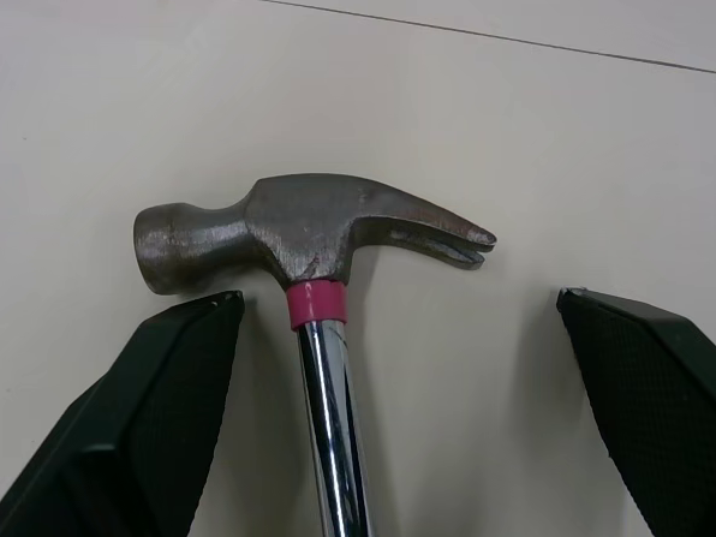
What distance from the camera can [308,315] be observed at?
0.298 ft

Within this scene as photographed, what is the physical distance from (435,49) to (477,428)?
104 mm

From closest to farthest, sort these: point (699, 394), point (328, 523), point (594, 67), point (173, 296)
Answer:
point (699, 394) < point (328, 523) < point (173, 296) < point (594, 67)

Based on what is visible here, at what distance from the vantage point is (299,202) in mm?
95

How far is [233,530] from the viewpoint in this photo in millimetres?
90

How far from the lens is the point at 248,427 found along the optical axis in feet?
0.321

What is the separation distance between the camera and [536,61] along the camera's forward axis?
0.136 metres

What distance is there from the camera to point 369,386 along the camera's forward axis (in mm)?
102

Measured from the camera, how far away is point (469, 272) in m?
0.110

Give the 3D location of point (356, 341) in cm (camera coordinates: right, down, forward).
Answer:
(0.0, 1.7, 10.5)

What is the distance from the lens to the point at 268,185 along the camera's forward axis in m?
0.096

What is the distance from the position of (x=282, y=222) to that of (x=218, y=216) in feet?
0.043

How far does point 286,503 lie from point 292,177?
6.5 cm

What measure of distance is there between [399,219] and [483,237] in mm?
19

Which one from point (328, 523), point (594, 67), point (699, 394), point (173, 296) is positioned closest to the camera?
point (699, 394)

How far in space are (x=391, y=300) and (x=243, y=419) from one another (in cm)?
4.1

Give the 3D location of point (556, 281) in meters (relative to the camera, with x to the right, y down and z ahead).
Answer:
(0.046, 0.003, 0.107)

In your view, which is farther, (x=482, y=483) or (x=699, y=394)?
(x=482, y=483)

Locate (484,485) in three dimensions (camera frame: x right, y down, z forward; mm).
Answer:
(25, 43, 93)

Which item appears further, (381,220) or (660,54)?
(660,54)

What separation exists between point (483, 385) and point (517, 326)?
0.050 feet

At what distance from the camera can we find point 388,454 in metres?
0.096
